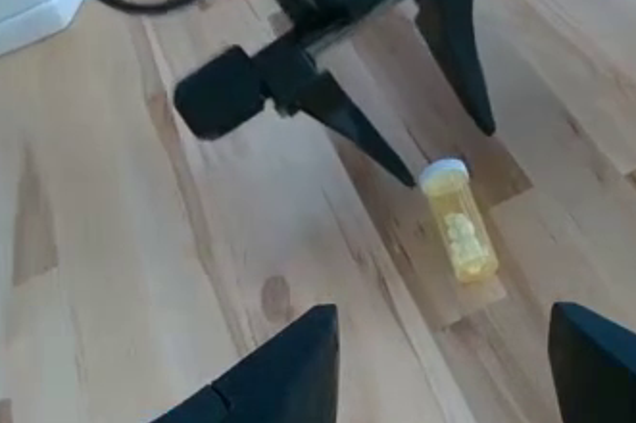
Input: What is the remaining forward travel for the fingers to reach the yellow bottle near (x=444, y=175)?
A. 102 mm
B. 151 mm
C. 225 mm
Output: C
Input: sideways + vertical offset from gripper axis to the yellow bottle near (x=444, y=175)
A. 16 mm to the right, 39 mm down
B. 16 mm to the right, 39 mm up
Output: A
